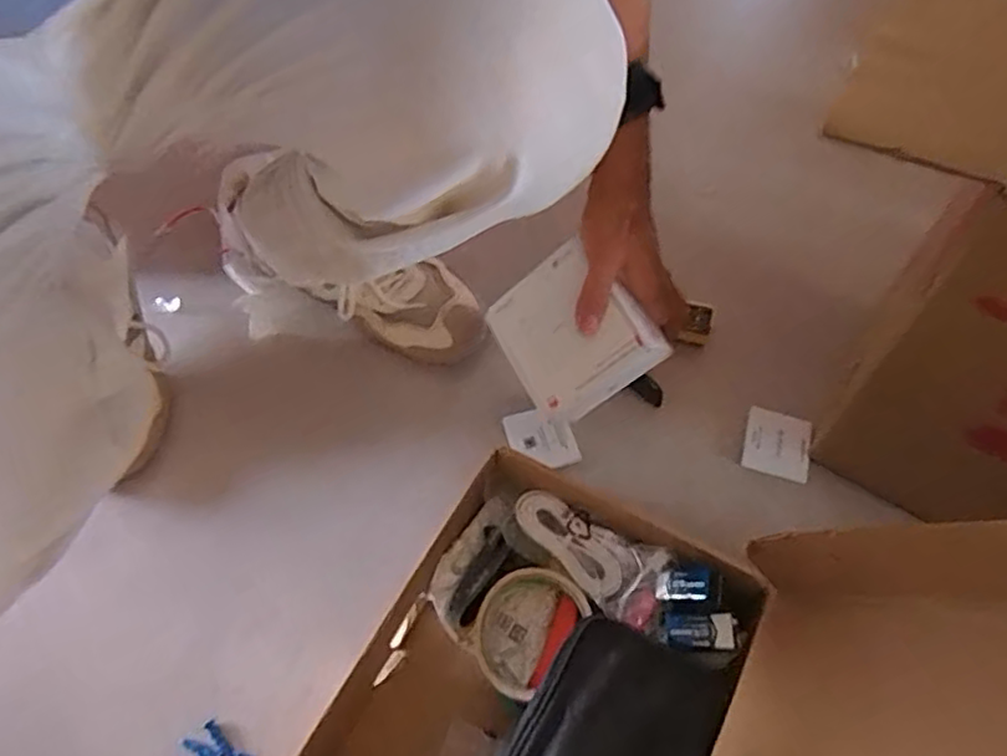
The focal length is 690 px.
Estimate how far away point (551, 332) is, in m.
0.55
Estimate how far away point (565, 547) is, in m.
0.54
